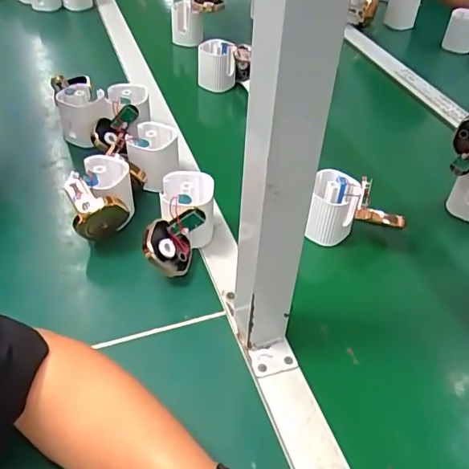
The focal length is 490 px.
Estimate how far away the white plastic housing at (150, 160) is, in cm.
59.6
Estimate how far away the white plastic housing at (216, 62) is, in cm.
79.2
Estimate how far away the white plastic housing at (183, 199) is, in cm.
52.5
